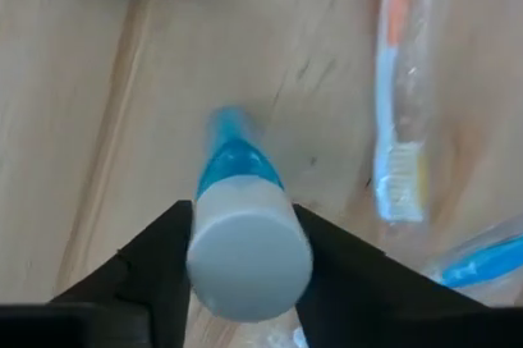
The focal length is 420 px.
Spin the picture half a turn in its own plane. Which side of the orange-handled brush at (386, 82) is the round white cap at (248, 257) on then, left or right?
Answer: right
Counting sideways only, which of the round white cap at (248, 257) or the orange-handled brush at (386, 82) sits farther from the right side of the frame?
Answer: the round white cap
